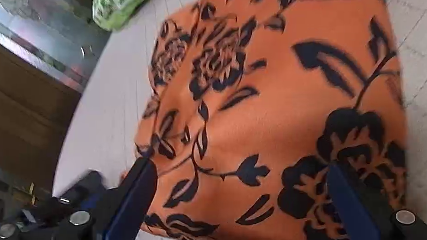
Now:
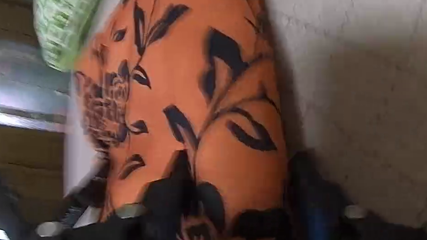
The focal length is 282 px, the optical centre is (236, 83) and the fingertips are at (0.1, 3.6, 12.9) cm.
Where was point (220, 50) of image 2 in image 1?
[379, 33]
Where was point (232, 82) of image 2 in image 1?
[387, 57]
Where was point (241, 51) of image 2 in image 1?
[388, 42]
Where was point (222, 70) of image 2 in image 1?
[382, 46]
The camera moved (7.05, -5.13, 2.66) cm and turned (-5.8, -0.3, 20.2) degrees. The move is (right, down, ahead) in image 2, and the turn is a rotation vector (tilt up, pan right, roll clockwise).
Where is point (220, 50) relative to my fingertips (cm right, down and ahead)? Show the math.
In image 1: (379, 33)
Lens distortion: too large to triangulate
Estimated depth ≈ 11.6 cm
Right of the camera = (x − centre x) × depth ÷ focal length = (220 − 236) × 11.6 ÷ 282 = -0.7 cm
Down from the camera = (y − centre y) × depth ÷ focal length = (50 − 83) × 11.6 ÷ 282 = -1.4 cm
Offset = (right, down, depth) − fingertips = (-0.7, -1.4, 11.6) − (0.1, 3.6, 12.9) = (-0.8, -5.0, -1.3) cm
Would the fingertips close on that exact spot? no
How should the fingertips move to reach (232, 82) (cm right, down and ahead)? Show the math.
In image 1: (387, 57)
Lens distortion: too large to triangulate
Estimated depth ≈ 11.1 cm
Right of the camera = (x − centre x) × depth ÷ focal length = (232 − 236) × 11.1 ÷ 282 = -0.2 cm
Down from the camera = (y − centre y) × depth ÷ focal length = (82 − 83) × 11.1 ÷ 282 = 0.0 cm
Offset = (right, down, depth) − fingertips = (-0.2, 0.0, 11.1) − (0.1, 3.6, 12.9) = (-0.3, -3.6, -1.8) cm
Would the fingertips close on that exact spot? no
